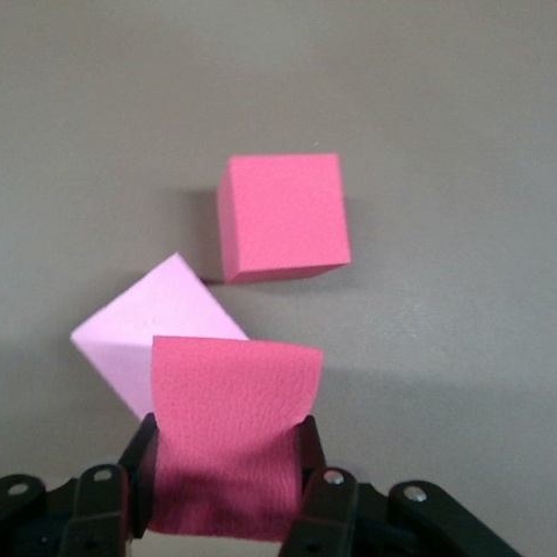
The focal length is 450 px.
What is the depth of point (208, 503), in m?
0.138
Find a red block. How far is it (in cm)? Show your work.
Position in the image: (231, 424)
Edge pixels: (158, 433), (298, 444)
Size in pixels = sqrt((298 - 158)^2 + (444 - 433)^2) = 140 px
Real size ≈ 4.5 cm
Depth = focal length * real size / size in pixels = 450 * 4.5 / 140 = 14.5 cm
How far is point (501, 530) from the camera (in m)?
0.297
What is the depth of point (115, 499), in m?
0.104
